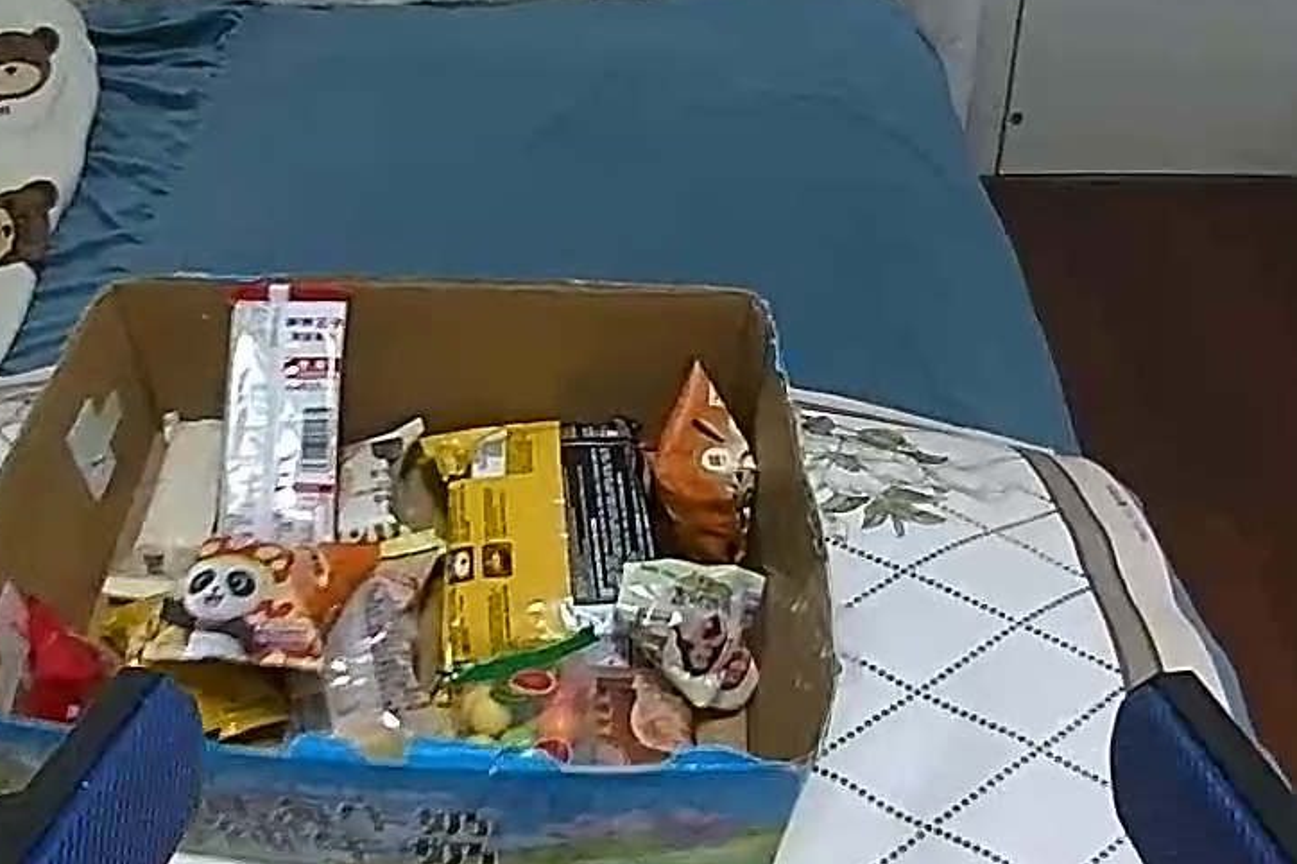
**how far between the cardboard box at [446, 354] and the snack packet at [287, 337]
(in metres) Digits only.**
0.087

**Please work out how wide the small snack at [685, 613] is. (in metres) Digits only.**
0.057

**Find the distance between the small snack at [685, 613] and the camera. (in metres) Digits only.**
0.466

